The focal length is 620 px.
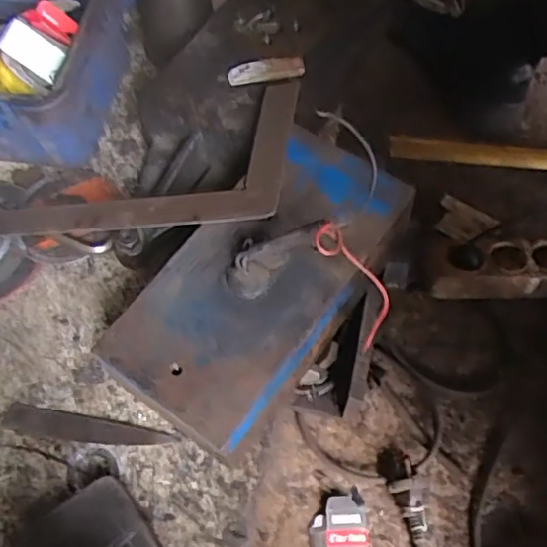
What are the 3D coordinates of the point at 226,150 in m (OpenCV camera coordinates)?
(-0.027, -0.071, 0.358)

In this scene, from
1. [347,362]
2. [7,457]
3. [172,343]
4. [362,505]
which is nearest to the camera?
[172,343]

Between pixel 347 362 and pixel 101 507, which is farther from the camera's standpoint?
pixel 347 362

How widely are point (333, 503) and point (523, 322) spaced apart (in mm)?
277

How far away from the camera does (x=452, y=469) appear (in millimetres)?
591

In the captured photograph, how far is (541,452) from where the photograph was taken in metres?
0.60

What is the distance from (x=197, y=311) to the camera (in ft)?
0.96

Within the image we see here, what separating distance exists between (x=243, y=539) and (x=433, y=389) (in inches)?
15.06

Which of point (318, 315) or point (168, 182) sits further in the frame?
point (168, 182)

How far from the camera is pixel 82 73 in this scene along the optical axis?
353 millimetres

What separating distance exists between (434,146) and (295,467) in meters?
0.34

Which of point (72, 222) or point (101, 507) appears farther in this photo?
point (72, 222)

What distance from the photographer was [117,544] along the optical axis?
28.1 centimetres

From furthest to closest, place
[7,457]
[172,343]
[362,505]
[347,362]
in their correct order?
[362,505] → [347,362] → [7,457] → [172,343]

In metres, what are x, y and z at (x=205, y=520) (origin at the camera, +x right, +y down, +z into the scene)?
(-0.033, 0.121, 0.297)

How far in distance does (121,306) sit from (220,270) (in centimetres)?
8.4

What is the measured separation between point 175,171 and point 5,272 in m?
0.12

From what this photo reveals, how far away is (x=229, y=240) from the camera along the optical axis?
310mm

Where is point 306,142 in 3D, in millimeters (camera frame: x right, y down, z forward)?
(17, -70, 332)

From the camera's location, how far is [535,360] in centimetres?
63.2

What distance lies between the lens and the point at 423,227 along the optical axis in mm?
711

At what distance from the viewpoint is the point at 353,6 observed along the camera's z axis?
407mm

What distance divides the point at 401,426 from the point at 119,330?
0.40m
